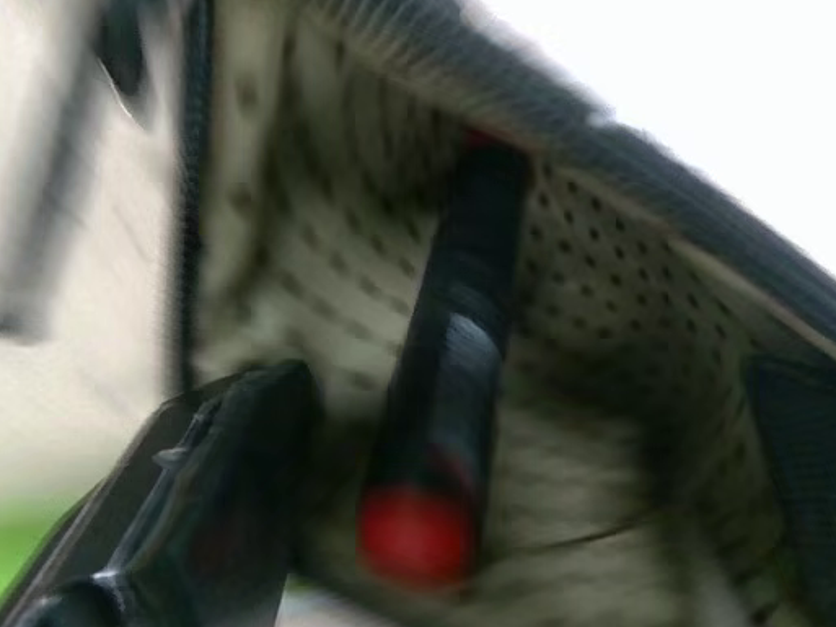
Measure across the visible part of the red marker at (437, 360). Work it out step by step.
Actual span ~ 1.6 cm
Edge pixels: (401, 355), (501, 370)
Span in the image = sqrt((501 - 401)**2 + (370 - 355)**2) = 101 px
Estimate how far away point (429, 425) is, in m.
0.09
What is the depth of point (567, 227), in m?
0.14
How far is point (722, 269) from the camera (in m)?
0.07
